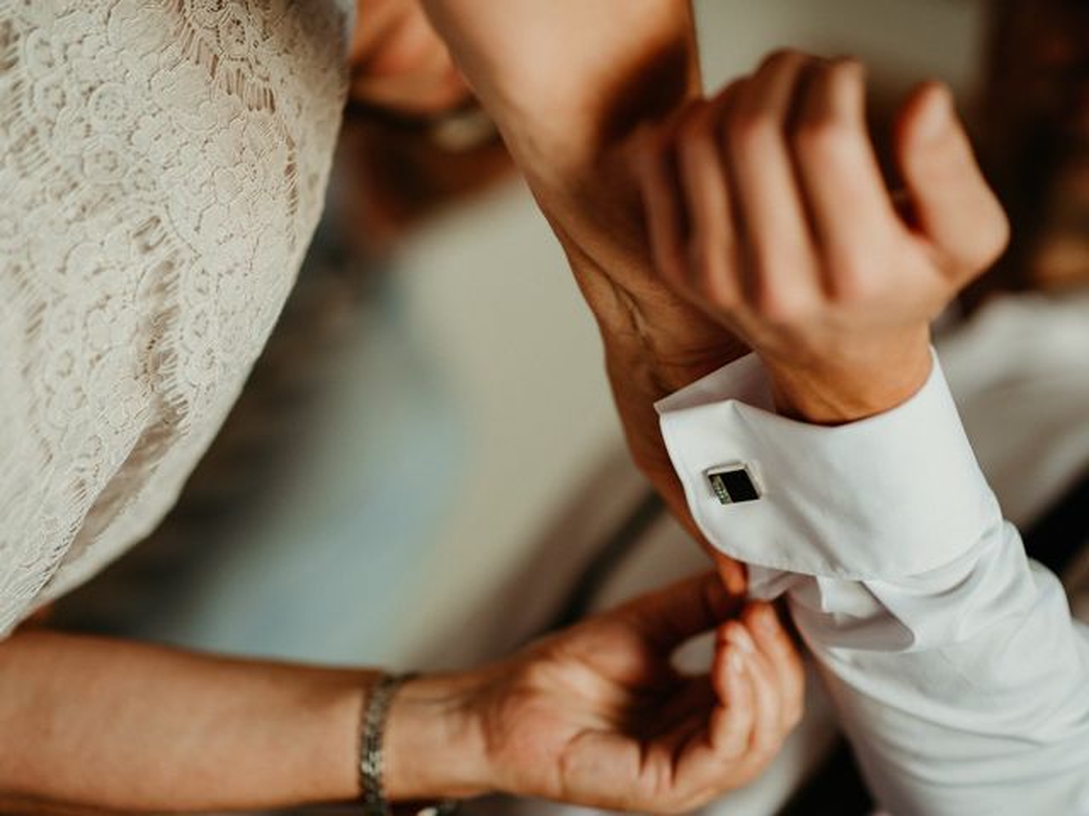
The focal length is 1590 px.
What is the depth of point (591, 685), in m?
0.77
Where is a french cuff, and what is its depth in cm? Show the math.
Position in the image: (827, 478)
Edges: (667, 447), (997, 512)
Apparent size = sqrt((997 - 667)**2 + (512 - 447)**2) = 336 px
Physical size ~ 12.0 cm
Depth = focal length * physical size / apparent size = 1590 * 12.0 / 336 = 56.8 cm
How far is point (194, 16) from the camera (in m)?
0.59
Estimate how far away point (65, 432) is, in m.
0.56
